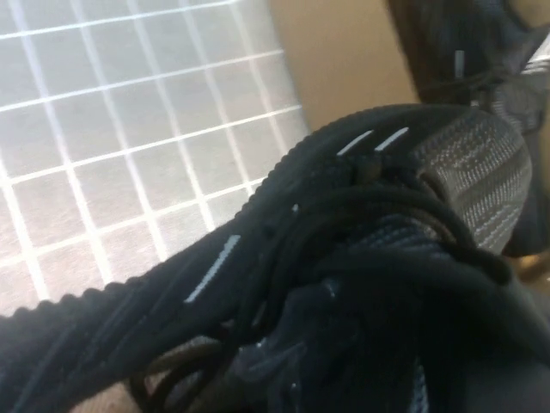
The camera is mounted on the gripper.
Input: For this image, is the surface at (404, 95) less than 10 centimetres away from the camera? Return JSON.
Output: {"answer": false}
Input: Which has the lower depth value, the surface at (528, 82) or the surface at (56, 231)? Return JSON.
Output: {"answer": "surface at (56, 231)"}
Input: What's the 3D distance the surface at (528, 82) to the surface at (404, 95)? (in cm) Return JSON.
Output: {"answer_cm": 15}
Input: What is the distance between the surface at (27, 197) and the surface at (56, 231), measured point to point? (in cm) Return JSON.
Output: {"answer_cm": 3}
Input: Is the surface at (278, 80) in front of the surface at (65, 46), as seen from the camera? Return JSON.
Output: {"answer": false}
